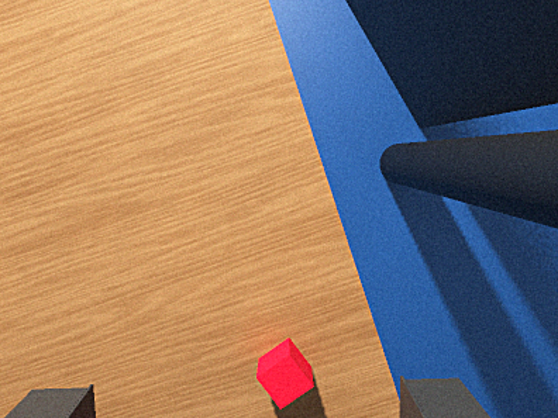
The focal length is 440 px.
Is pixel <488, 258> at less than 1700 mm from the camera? yes
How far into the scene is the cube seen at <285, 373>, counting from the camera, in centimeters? 20.1 cm
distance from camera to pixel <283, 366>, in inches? 7.9 in
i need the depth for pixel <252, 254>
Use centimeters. 21.4 cm
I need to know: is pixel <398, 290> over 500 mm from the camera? yes
